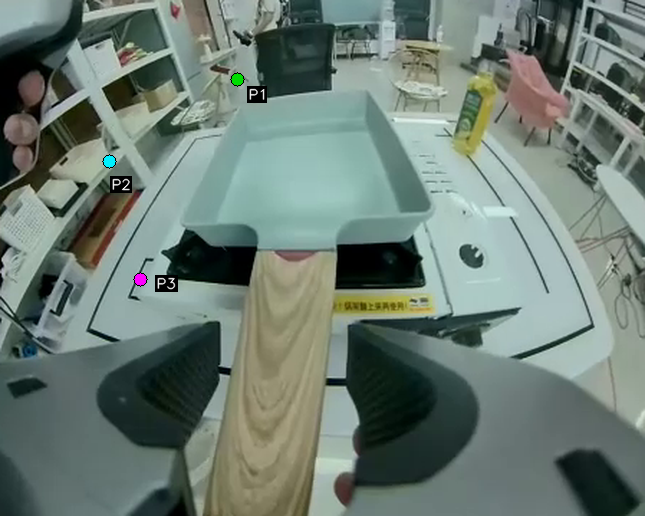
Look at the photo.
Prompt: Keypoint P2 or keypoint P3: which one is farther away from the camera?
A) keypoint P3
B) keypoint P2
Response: B) keypoint P2

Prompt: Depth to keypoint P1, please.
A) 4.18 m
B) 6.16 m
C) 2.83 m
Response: C) 2.83 m

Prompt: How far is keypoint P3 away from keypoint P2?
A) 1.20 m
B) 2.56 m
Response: A) 1.20 m

